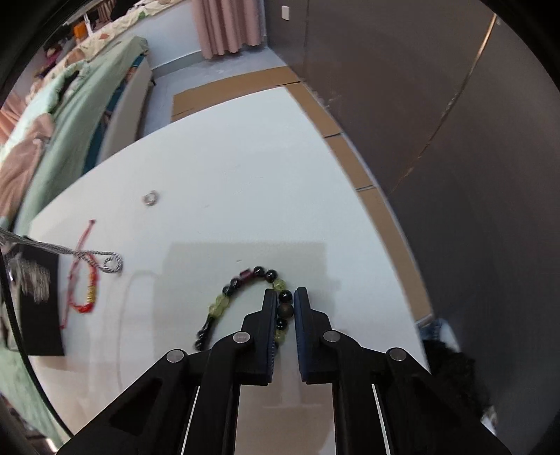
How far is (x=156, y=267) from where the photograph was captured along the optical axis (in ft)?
0.456

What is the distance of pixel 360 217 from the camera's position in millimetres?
142

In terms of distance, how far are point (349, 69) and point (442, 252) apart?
632mm

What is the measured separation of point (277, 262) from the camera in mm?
137

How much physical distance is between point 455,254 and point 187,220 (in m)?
0.552

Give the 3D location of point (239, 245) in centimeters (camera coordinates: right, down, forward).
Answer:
(-2.9, 0.3, 14.2)

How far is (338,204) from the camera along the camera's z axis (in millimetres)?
147

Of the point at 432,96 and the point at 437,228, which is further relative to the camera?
the point at 437,228

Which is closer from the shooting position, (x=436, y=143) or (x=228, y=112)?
(x=228, y=112)

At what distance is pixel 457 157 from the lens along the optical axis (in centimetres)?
31.6

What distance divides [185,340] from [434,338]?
25.27 inches

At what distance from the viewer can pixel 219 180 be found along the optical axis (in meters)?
0.160

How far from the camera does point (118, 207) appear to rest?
0.158 m

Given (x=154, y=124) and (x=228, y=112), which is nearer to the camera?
(x=228, y=112)

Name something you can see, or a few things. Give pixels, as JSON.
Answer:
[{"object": "small ring", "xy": [150, 198]}, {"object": "red cord bracelet", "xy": [85, 280]}, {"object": "beaded bracelet", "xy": [224, 302]}]

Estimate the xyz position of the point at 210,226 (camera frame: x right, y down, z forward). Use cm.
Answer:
(-5.2, -1.0, 14.8)

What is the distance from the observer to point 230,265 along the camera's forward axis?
138 millimetres

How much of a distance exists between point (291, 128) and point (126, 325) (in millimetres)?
215
